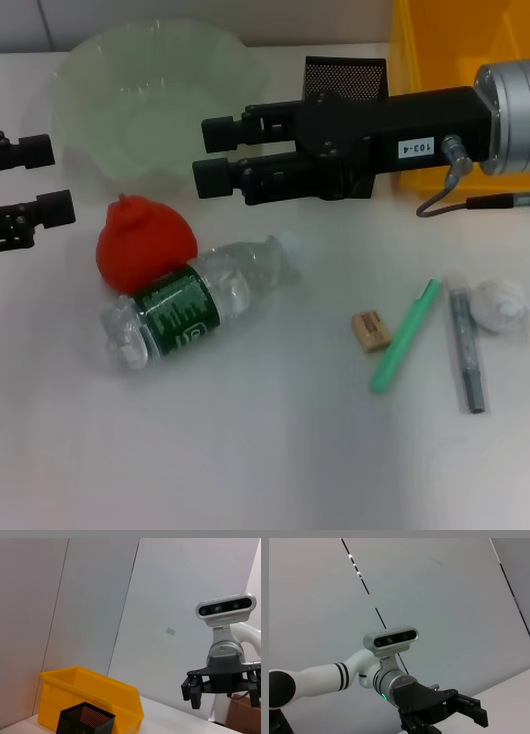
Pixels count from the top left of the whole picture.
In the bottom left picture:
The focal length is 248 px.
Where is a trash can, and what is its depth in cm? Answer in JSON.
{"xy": [90, 701], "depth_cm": 50.4}
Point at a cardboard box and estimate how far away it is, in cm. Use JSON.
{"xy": [245, 719], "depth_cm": 163.3}
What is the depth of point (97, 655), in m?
0.837
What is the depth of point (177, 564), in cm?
86.9
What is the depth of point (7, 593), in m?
0.450
